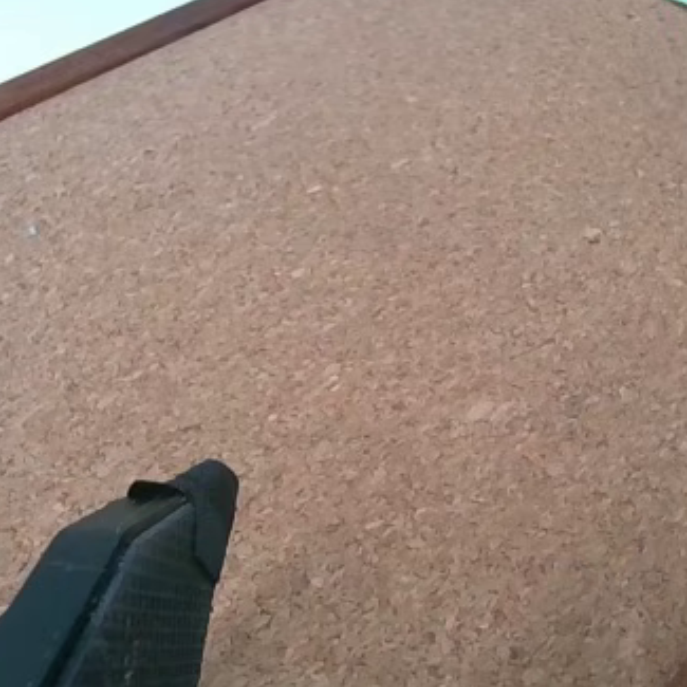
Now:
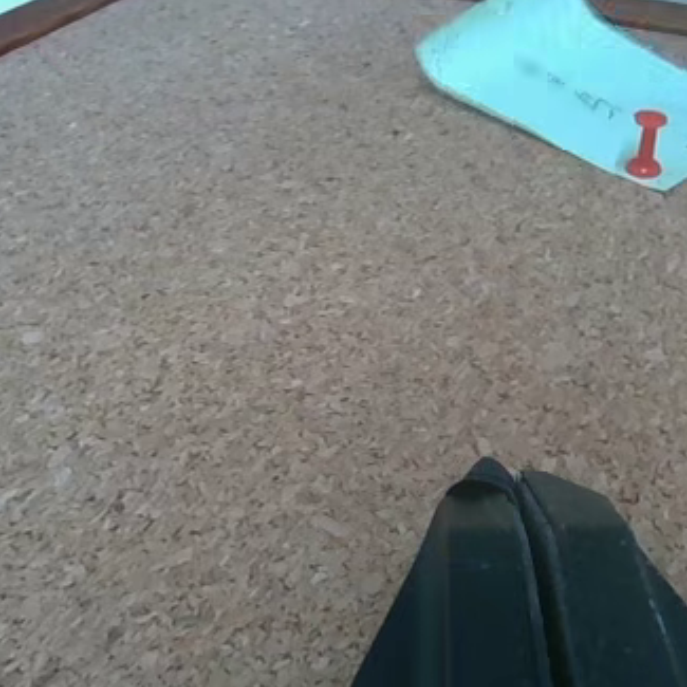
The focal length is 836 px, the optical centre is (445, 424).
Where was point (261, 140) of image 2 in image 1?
[543, 13]
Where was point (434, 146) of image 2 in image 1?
[652, 27]
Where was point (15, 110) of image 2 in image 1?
out of view
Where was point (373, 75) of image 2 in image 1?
out of view
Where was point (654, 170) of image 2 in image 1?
out of view
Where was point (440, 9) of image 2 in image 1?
out of view
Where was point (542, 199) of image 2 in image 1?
out of view
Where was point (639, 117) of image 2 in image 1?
out of view
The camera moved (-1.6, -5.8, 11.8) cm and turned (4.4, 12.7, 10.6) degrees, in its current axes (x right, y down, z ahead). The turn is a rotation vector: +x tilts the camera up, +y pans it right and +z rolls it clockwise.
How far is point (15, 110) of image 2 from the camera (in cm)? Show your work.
In image 1: out of view, so can't triangulate
Depth by eye ~ 19.8 cm
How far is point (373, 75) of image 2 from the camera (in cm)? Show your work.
In image 1: out of view, so can't triangulate
Depth by eye ~ 21.1 cm
